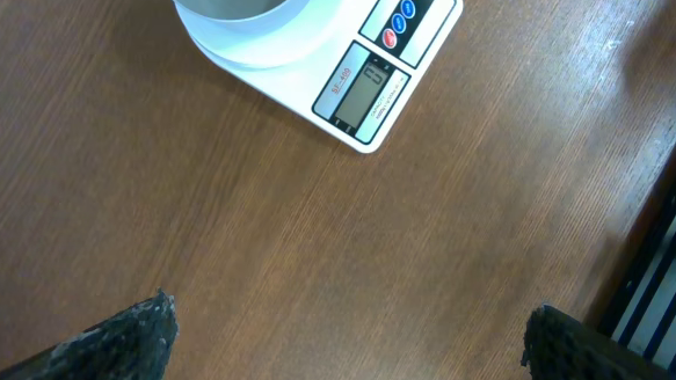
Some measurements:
For a straight-on approach to the grey display, what lateral and vertical repositioning does the gripper need first (mm)? Number only. Count right and down as positive.
13, -19

How far ahead, along the approach direction, is the scale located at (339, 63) from the gripper fingers (mm)? Number only.
246

Would you say the scale is left or right of the gripper?
left

